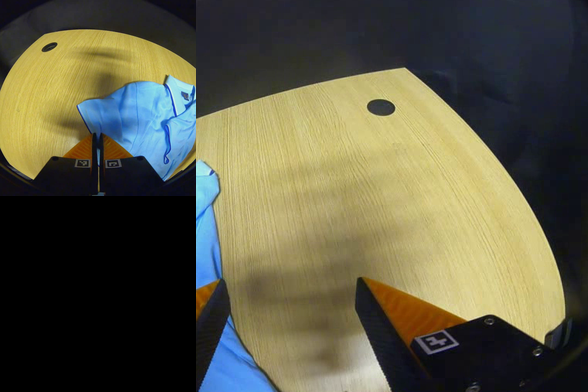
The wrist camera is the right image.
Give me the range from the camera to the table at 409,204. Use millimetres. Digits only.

343

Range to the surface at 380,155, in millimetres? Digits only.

391

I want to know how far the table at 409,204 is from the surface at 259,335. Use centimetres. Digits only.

26.7

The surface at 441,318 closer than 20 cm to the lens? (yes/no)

Yes

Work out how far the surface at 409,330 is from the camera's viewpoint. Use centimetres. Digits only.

9.6

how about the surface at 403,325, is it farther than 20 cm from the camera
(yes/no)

No

